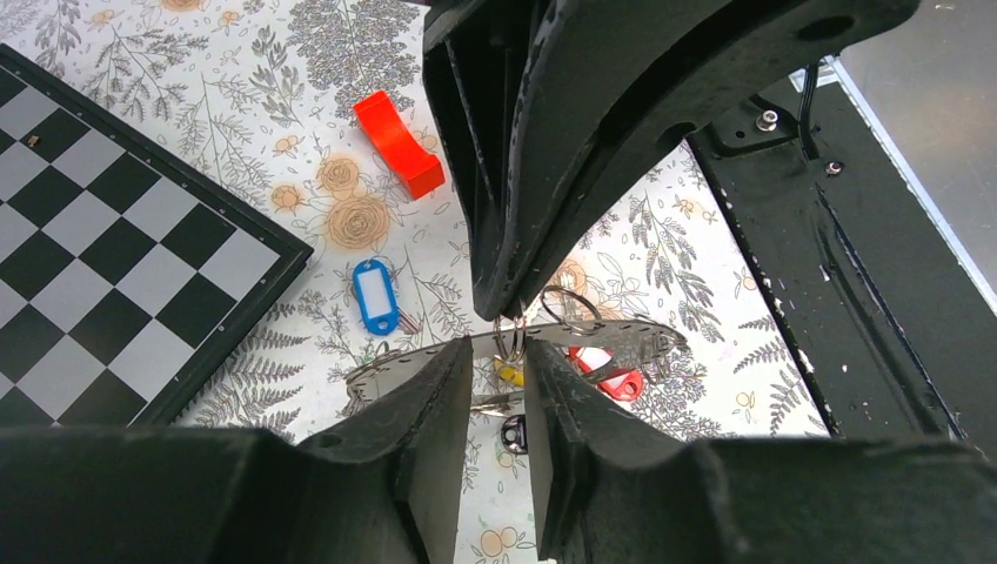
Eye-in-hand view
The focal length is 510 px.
**Which direction, left or right, aligns the end effector with the chequered board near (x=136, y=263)? Reply in plain English.**
The answer is left.

**Which direction, left or right, aligns the end effector with the blue-tagged key? Reply in plain English.**
The answer is left.

**Which direction, left or right, aligns the end effector with the red block near (x=413, y=163)? Reply in plain English.**
The answer is left.

**How much farther forward along the approach axis is the chequered board than the fingertips? Reply in plain English.**
12.7 cm.

